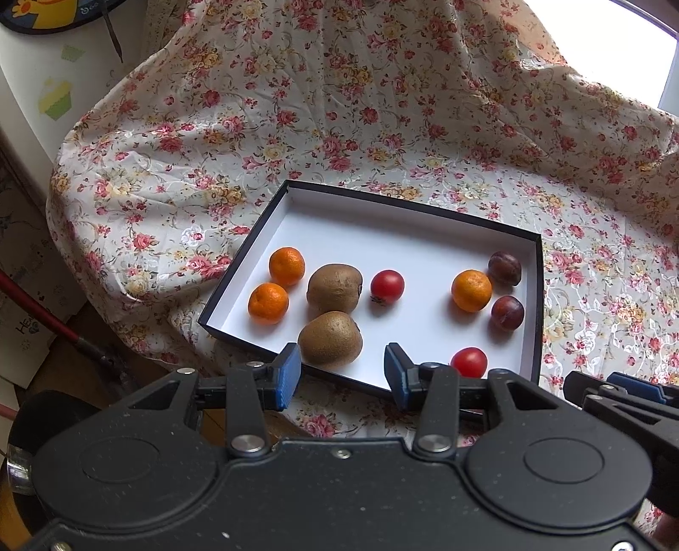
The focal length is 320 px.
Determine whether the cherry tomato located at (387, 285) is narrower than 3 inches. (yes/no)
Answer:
yes
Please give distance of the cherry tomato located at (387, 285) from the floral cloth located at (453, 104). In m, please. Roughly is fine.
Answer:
0.32
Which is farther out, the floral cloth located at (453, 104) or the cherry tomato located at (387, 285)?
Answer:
floral cloth
